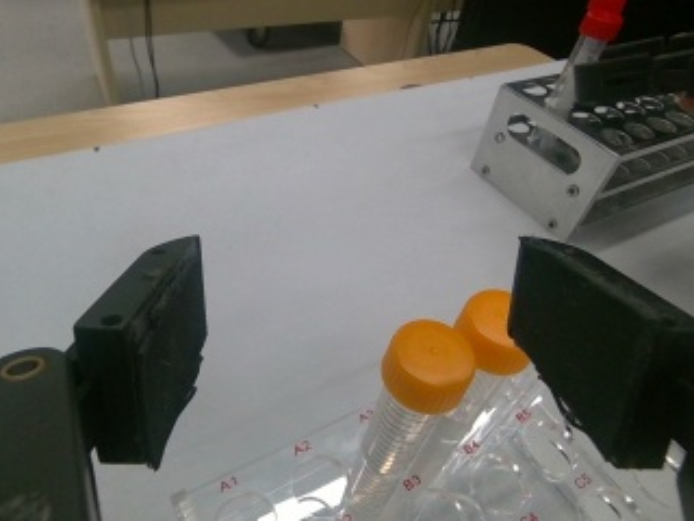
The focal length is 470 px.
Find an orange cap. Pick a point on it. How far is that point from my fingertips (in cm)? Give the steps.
Where the fingertips would meet: pixel (349, 291), depth ~ 11.4 cm
Orange cap: pixel (430, 363), depth ~ 10.9 cm
Forward = object depth - fingertip depth = 10.9 - 11.4 = -0.5 cm
Right of the fingertips ~ 1.8 cm
Down from the fingertips ~ 1.6 cm
Straight-line distance = sqrt(forward**2 + right**2 + down**2) = sqrt((-0.5)**2 + 1.8**2 + 1.6**2) = 2.5 cm
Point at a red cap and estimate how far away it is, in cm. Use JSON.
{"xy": [601, 22], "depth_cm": 27.8}
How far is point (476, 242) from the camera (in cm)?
32.8
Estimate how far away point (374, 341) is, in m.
0.261
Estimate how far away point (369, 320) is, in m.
0.271
